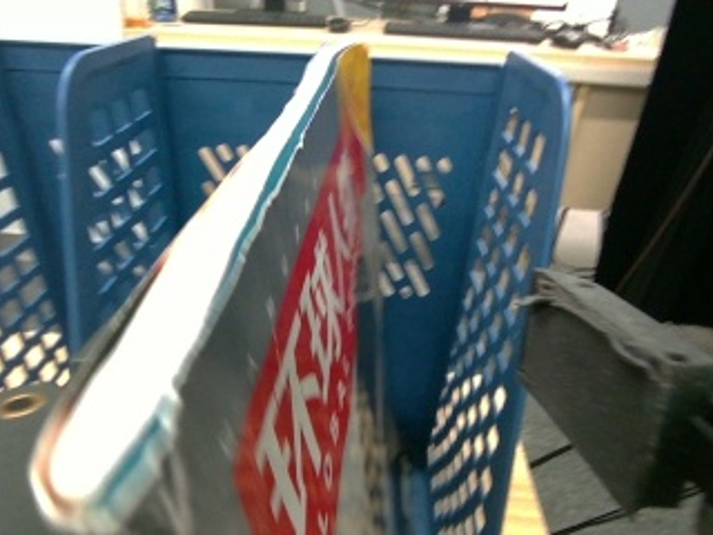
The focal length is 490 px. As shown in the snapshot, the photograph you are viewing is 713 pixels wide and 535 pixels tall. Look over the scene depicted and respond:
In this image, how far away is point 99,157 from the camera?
0.18 metres

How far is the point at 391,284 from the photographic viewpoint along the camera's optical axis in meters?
0.28

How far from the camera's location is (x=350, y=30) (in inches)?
54.30

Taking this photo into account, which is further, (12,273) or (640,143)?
(640,143)

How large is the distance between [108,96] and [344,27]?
1321 millimetres

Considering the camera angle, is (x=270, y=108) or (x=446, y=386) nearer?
(x=270, y=108)

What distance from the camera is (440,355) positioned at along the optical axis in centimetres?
30.4

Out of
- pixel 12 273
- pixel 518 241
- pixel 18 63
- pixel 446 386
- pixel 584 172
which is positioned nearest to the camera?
pixel 518 241

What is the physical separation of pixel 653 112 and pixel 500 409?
1.11 m

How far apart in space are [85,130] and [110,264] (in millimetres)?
57

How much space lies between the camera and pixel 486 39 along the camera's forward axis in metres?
1.34

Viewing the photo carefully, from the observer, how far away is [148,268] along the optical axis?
0.23 metres

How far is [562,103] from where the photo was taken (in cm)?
16.3

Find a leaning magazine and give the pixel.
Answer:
[297, 335]

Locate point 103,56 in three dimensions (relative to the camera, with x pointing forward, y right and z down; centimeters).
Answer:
(17.4, -9.5, -7.9)

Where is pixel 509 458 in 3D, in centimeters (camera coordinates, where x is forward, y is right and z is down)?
(19.6, 6.0, 7.5)

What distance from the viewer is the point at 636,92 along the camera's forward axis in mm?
1252
